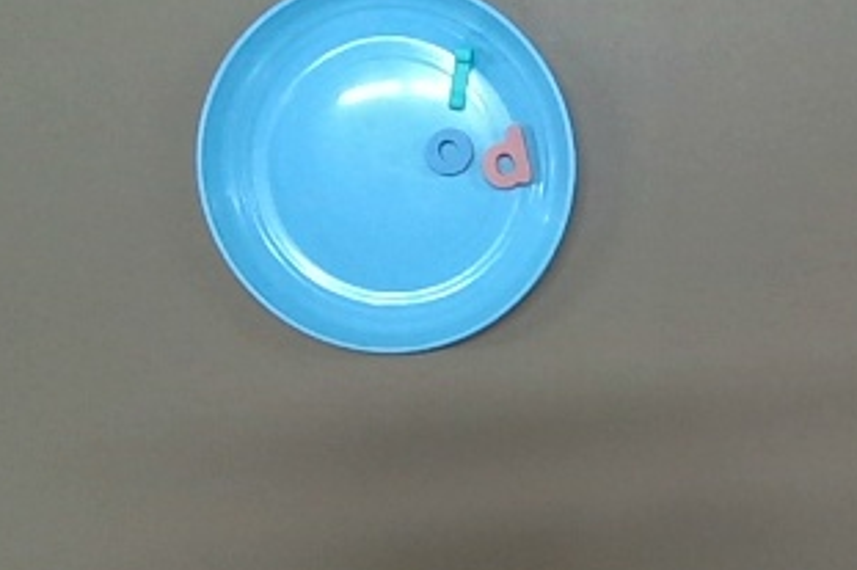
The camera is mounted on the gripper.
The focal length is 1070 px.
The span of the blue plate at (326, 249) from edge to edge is 0.199 metres.
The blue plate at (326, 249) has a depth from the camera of 0.583 metres.
